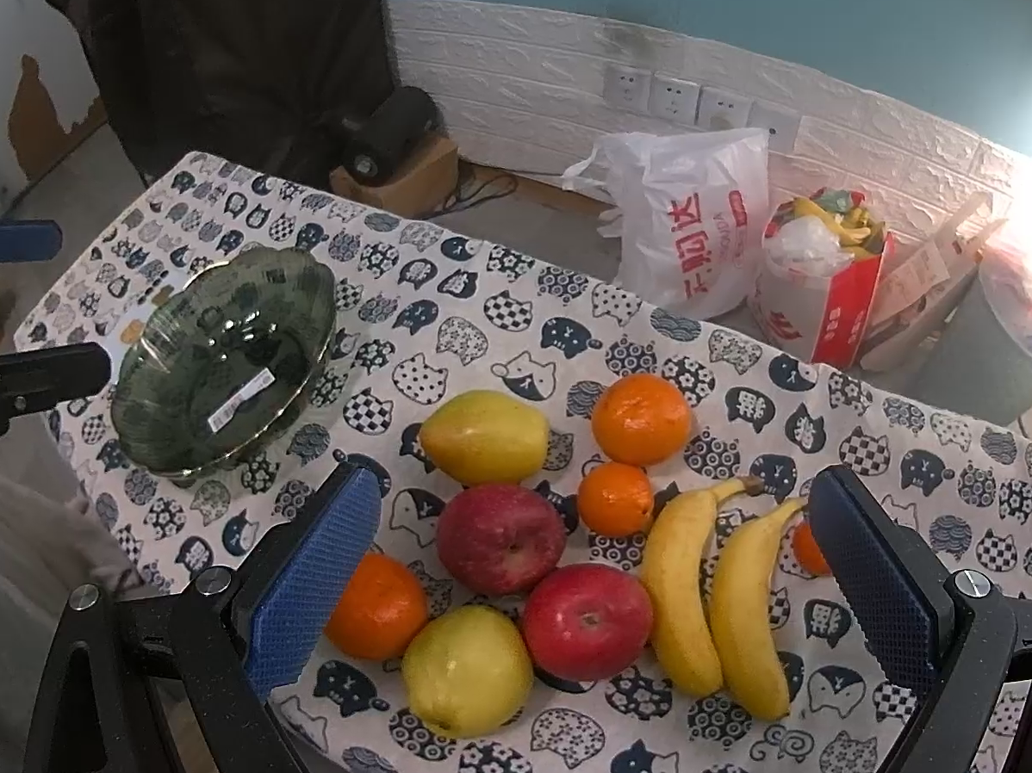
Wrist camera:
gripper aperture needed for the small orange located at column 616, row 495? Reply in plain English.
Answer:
48 mm, roughly.
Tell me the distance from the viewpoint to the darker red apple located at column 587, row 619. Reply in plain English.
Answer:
Close to 247 mm.
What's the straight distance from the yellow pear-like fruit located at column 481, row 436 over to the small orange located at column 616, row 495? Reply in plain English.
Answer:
approx 89 mm
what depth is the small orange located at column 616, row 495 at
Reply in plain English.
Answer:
Looks like 313 mm.
